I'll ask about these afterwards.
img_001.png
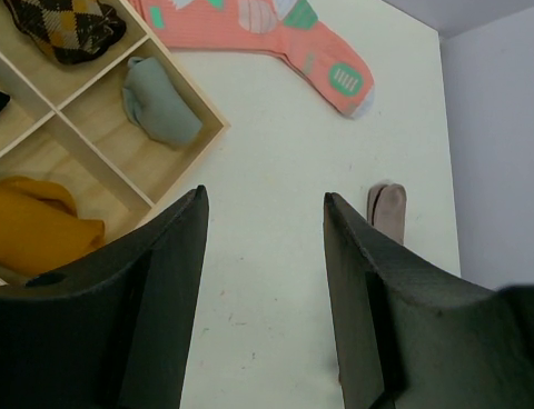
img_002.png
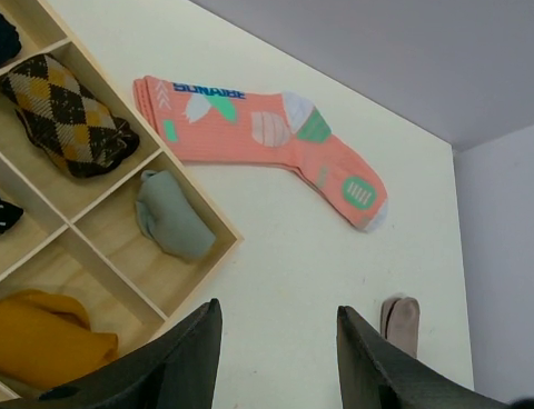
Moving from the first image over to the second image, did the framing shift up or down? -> Up.
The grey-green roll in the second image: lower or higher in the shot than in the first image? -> Lower.
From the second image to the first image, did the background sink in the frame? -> No.
